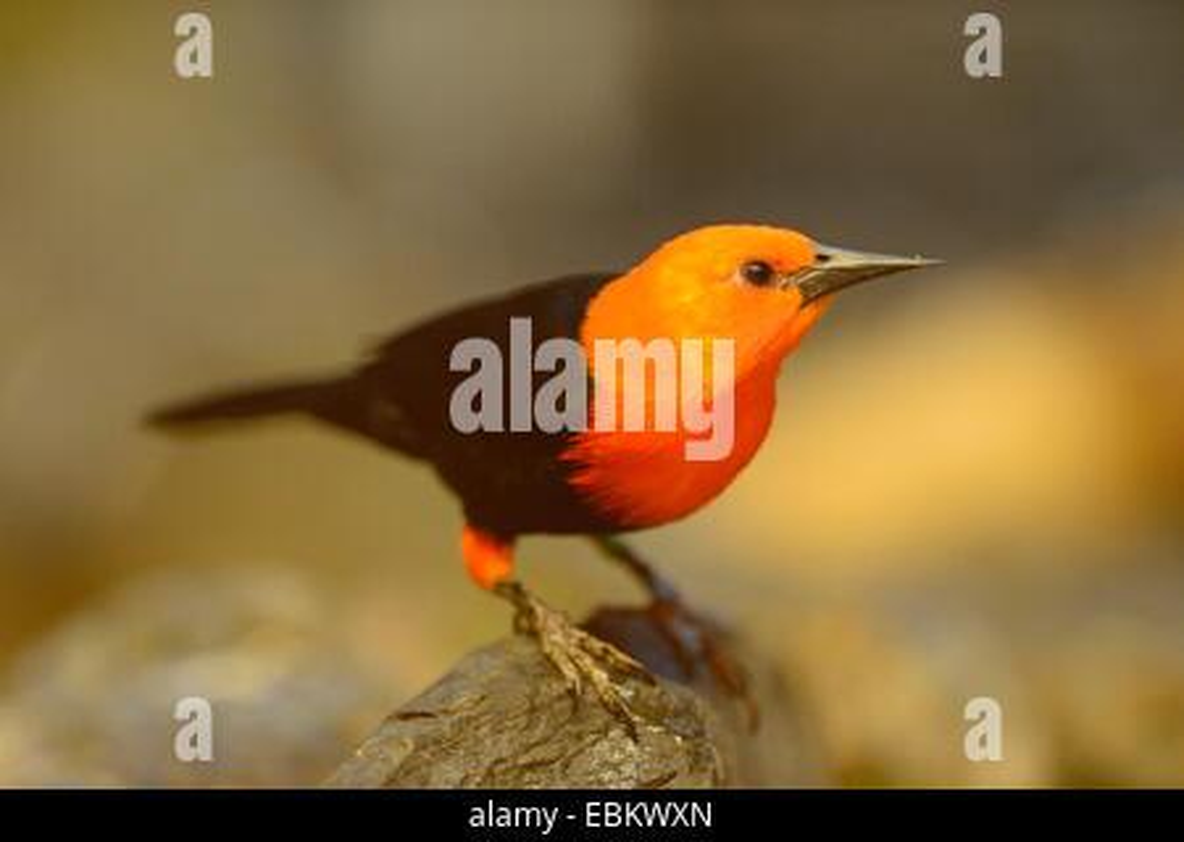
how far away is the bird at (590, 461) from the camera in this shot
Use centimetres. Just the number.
45.4
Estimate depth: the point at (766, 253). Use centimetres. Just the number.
43.9
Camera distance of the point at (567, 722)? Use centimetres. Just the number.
44.5
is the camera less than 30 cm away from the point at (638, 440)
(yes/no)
no
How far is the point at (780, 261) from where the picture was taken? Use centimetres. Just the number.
43.9
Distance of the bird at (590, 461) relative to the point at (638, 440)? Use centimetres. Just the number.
1.6
